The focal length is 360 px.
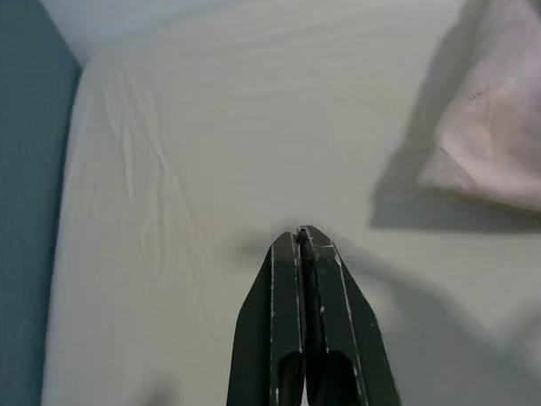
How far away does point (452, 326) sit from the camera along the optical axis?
0.913ft

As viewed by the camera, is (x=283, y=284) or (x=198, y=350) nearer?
(x=283, y=284)

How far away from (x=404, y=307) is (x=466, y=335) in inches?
1.88

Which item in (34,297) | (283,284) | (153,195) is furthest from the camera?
(153,195)

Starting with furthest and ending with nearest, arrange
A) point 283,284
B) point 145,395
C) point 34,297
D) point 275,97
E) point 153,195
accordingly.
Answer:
point 275,97
point 153,195
point 34,297
point 145,395
point 283,284

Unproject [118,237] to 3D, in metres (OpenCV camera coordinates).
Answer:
(-0.175, 0.040, 0.420)

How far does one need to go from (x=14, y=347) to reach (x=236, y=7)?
75.4 centimetres

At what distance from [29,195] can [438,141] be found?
1.470 ft

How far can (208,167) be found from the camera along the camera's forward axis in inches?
18.40

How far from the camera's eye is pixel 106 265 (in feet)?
1.30

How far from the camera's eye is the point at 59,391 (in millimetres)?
315

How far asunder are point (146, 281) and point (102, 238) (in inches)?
3.67

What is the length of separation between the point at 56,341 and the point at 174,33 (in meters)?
0.66

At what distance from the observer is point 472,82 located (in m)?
0.31

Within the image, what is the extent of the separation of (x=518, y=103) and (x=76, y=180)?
51.4 cm

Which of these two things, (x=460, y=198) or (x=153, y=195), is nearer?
(x=460, y=198)

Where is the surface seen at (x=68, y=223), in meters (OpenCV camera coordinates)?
(-0.251, 0.025, 0.450)

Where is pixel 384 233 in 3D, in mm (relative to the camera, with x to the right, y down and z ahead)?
(109, 30, 347)

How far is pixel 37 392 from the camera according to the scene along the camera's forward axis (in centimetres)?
33.3

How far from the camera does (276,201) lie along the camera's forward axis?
406 mm

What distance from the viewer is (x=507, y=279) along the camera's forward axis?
11.46 inches

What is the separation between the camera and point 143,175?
483 mm

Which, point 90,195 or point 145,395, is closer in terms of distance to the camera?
point 145,395
